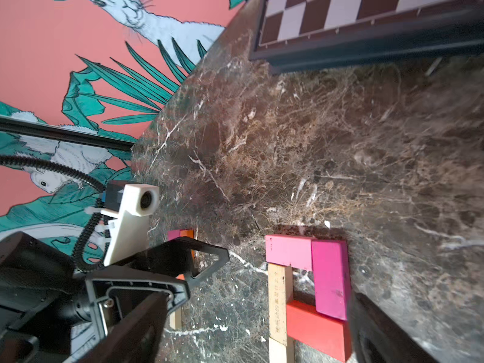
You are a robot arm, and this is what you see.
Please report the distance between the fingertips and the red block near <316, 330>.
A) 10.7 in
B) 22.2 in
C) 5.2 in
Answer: C
